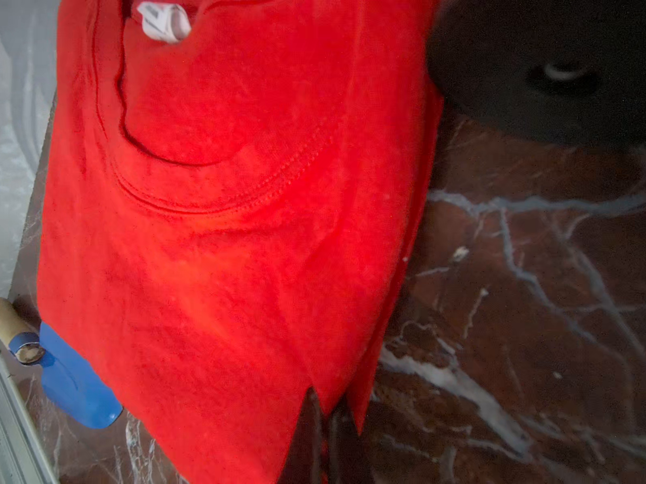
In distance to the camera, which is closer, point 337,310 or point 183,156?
point 337,310

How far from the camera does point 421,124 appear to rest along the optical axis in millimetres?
87

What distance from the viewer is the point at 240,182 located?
109 millimetres

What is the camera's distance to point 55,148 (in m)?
0.184

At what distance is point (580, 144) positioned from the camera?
7.6cm

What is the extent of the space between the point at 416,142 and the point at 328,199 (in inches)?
1.31

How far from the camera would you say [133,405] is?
0.463 feet

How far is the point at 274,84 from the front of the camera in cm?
10.4

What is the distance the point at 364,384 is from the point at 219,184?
91mm

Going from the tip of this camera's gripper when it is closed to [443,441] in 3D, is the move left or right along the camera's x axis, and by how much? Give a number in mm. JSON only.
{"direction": "right", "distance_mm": 41}

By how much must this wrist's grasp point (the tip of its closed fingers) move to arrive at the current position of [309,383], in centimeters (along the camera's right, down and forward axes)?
(-0.3, -0.3, 0.4)

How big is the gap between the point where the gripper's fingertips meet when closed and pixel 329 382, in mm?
13

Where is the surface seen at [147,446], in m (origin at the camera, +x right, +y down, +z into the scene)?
(-0.104, 0.113, 0.159)

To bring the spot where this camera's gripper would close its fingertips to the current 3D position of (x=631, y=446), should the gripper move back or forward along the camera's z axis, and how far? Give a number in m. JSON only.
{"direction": "back", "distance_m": 0.024}

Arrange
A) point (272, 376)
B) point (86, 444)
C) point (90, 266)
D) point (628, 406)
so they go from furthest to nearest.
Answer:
point (86, 444), point (90, 266), point (272, 376), point (628, 406)

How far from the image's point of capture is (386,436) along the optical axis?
9.8cm

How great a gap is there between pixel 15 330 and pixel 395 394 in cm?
31.1

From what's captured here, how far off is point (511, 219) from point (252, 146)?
0.093m

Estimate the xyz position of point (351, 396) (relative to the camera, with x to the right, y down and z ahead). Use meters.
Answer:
(0.009, 0.047, 0.088)

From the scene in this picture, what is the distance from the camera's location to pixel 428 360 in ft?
0.304

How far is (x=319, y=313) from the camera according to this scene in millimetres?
95

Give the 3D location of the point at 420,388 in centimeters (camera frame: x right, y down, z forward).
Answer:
(3.3, 4.7, 9.4)

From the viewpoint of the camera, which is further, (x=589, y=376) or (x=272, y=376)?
(x=272, y=376)

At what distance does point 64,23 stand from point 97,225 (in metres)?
0.129

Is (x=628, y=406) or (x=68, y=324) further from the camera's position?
(x=68, y=324)

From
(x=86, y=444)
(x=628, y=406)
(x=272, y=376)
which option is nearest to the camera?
(x=628, y=406)

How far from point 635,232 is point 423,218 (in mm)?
53
